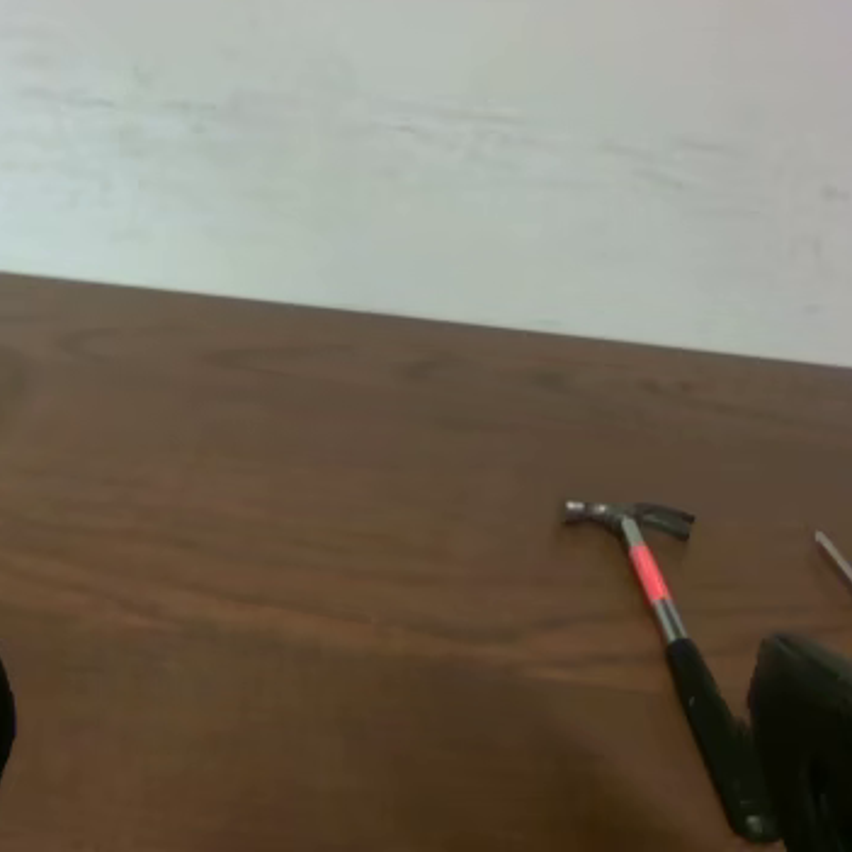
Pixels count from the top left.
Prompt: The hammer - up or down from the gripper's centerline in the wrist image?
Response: Direction: down.

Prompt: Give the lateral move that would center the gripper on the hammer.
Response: 132 millimeters right or so.

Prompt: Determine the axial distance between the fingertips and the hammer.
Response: Something like 145 millimeters.

